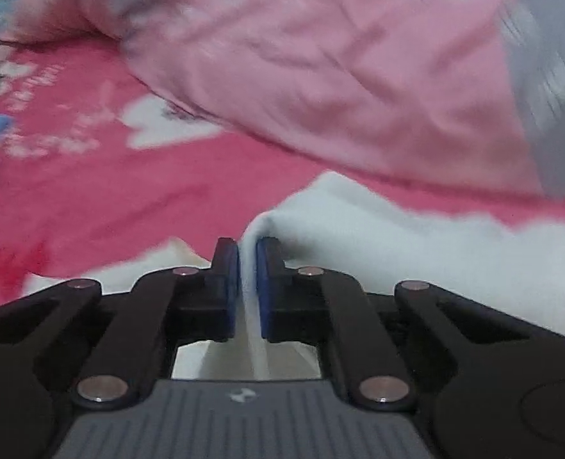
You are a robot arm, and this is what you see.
What distance separates the surface at (92,157) from the camera, in m?
Answer: 0.504 m
What is the true 3D distance from the surface at (92,157) to the surface at (68,360), in m?
Answer: 0.479 m
How far would I have to move to get from the surface at (307,161) to the surface at (316,319) in a straight line, in m?
Answer: 0.351 m
Does the camera see the surface at (68,360) at a greater distance than the surface at (247,201)?
Answer: no
I'd like the distance from the camera to the surface at (309,124). [m]
Answer: 0.430 m
The surface at (309,124) to the surface at (247,201), how far, in m?
Answer: 0.095 m
